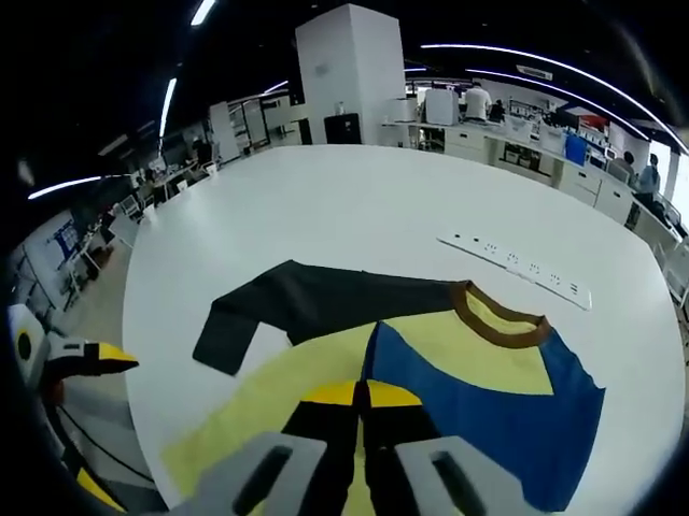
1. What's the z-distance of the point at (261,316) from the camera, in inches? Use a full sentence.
The range from the camera to the point at (261,316) is 11.0 in.
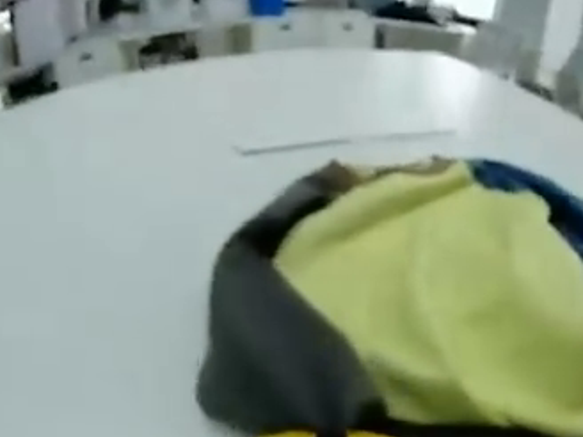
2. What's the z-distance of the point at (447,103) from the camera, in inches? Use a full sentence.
The range from the camera to the point at (447,103) is 22.9 in.
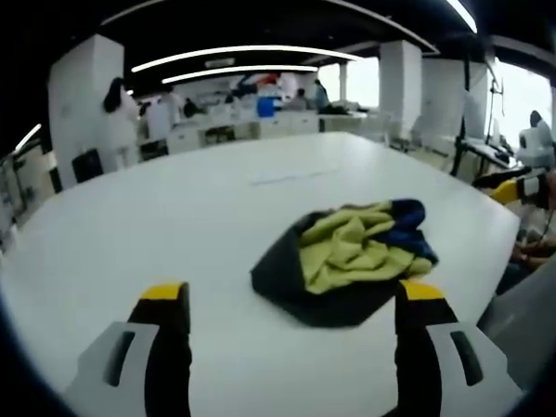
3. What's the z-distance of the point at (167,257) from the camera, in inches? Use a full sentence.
The range from the camera to the point at (167,257) is 12.1 in.
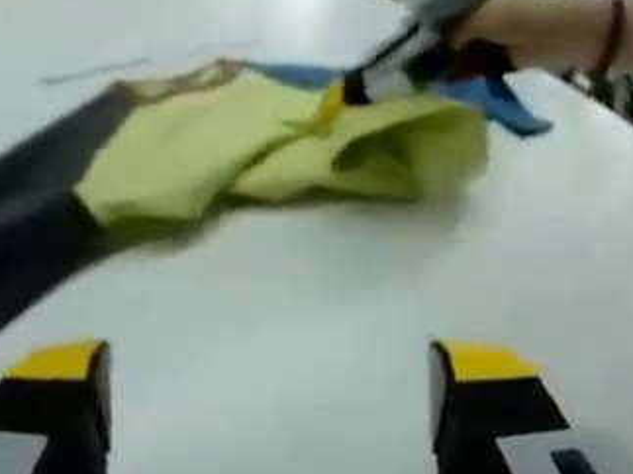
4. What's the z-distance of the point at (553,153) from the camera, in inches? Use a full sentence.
The range from the camera to the point at (553,153) is 15.4 in.
